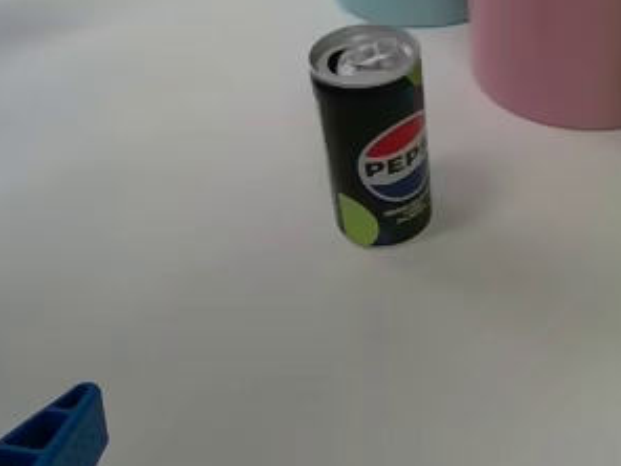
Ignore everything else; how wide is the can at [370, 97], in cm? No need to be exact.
5 centimetres wide.

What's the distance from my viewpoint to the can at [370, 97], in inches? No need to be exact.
Roughly 14 inches.

